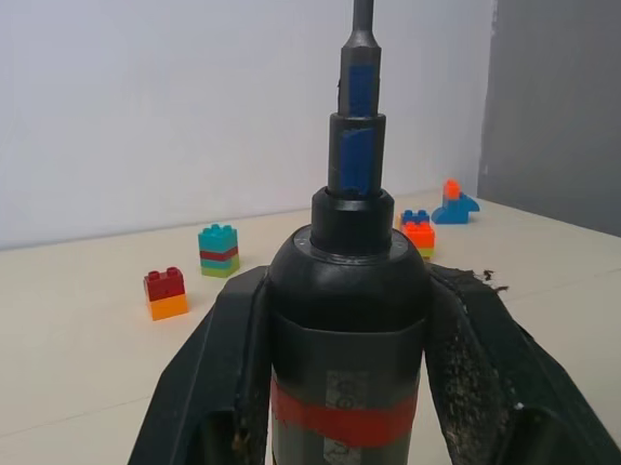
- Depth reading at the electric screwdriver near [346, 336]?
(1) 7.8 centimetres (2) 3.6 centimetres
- 1
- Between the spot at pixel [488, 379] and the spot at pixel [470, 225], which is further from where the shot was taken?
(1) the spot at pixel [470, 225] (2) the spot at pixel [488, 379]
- 1
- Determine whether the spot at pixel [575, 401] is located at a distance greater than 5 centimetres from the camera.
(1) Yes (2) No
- 1
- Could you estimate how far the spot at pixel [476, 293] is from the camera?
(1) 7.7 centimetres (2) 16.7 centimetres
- 1
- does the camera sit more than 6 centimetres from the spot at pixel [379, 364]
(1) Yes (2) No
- 1
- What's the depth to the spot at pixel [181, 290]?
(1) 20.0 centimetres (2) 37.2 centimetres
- 2
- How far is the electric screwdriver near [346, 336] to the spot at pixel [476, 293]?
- 2.5 centimetres
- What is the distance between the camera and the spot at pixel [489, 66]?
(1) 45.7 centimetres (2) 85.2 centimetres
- 2
